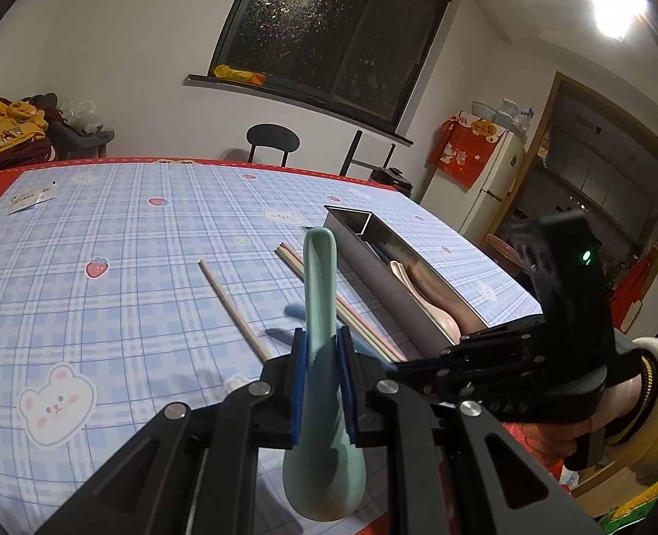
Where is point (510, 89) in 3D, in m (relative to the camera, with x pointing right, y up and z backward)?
(1.545, 1.495, -1.516)

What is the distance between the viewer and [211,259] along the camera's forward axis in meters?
0.265

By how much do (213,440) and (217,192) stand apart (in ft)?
1.363

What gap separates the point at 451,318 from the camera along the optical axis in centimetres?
29.8

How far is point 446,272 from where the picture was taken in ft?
1.523

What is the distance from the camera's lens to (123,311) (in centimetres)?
17.0

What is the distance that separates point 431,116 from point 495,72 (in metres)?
0.895

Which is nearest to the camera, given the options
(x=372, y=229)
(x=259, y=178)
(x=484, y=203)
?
(x=372, y=229)

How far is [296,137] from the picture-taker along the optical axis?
1148 mm

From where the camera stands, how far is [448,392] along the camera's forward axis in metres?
0.134

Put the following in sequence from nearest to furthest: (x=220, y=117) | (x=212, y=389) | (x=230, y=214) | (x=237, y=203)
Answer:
1. (x=212, y=389)
2. (x=230, y=214)
3. (x=237, y=203)
4. (x=220, y=117)

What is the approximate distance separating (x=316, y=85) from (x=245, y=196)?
1303 millimetres

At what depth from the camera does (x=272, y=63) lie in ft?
3.606

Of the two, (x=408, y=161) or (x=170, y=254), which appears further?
(x=408, y=161)

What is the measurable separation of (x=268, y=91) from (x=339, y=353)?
1357mm

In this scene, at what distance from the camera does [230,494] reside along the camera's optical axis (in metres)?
0.038

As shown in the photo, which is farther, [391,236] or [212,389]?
[391,236]

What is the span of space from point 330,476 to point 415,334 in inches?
7.96

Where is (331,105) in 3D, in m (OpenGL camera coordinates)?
(0.021, 0.971, -1.419)

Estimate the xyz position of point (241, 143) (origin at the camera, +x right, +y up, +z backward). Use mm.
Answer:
(-434, 624, -1212)

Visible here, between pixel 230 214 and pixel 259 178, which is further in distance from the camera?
pixel 259 178

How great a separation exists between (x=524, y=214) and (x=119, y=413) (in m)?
4.171

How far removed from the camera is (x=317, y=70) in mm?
1255
